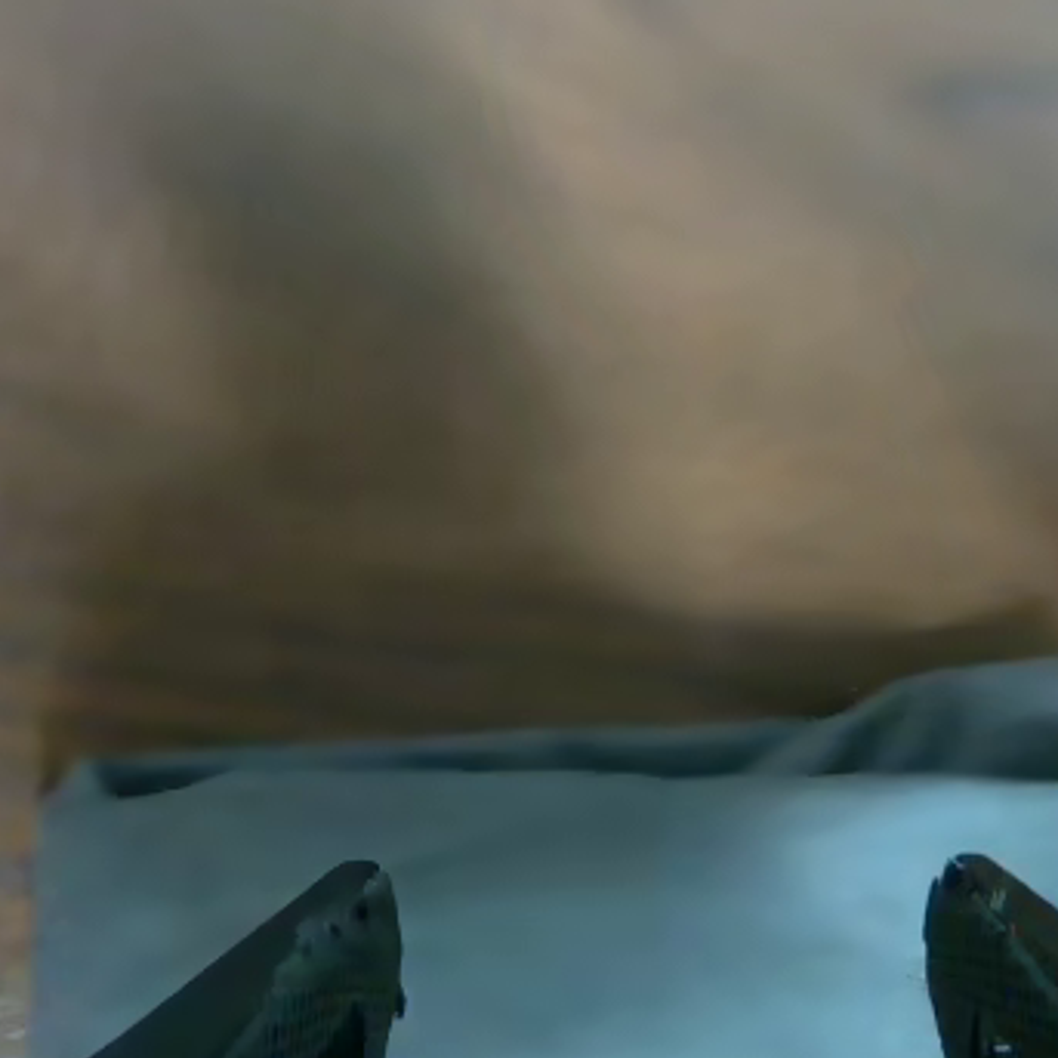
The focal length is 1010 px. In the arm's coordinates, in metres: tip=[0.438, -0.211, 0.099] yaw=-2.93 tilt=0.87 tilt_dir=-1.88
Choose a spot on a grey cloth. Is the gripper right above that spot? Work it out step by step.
Grey cloth: at (692, 896)
Going straight down, the gripper lands at: (369, 873)
Error right in the image ≈ 0.067 m
Error up in the image ≈ -0.005 m
Image right, in the arm's axes = (cos(yaw), sin(yaw)) = (cos(-2.93), sin(-2.93)) = (-0.978, -0.210)
Image up, in the arm's axes = (-sin(yaw), cos(yaw)) = (0.210, -0.978)
Move = error right × image right + error up × image up = 0.067 × (-0.978, -0.210) + (-0.005) × (0.210, -0.978) = (-0.067, -0.009) m
Goal = tip + move = (0.438, -0.211) + (-0.067, -0.009) = (0.371, -0.220) m
Distance to move = √((-0.067)² + (-0.009)²) = 0.068 m
Lined up (within 0.02 m)? 0.068 ≥ 0.02, so no
